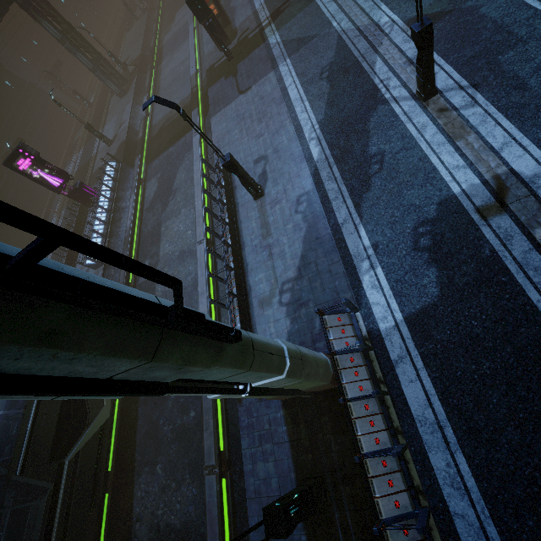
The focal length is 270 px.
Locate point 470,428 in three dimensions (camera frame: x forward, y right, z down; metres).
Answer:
(6.20, 4.58, 3.63)

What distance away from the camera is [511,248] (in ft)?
23.1

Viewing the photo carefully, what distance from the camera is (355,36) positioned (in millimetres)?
13602

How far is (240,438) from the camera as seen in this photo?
31.9 ft

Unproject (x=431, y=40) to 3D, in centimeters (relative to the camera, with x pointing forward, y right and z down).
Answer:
(841, 500, -716)

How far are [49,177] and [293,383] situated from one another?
23511 millimetres

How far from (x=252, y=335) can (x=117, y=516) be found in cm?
1335

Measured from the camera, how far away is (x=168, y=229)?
18.0 metres

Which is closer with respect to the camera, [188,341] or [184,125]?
[188,341]

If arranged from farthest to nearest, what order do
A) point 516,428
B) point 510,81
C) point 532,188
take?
point 510,81 → point 532,188 → point 516,428

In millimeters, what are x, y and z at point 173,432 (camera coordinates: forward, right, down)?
(11734, -4199, 7022)

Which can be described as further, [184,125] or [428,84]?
[184,125]

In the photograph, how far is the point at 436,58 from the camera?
415 inches

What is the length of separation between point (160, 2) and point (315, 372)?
61.5 metres

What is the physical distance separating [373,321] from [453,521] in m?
4.59

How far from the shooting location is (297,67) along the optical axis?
601 inches

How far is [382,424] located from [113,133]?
3407cm

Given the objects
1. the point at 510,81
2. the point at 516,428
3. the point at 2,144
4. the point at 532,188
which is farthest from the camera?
the point at 2,144

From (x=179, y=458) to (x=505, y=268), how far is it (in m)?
13.2

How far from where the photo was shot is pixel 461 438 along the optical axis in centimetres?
623

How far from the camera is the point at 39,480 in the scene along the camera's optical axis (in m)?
9.44

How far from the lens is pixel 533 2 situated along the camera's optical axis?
9297 mm

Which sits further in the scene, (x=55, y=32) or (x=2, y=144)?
(x=2, y=144)
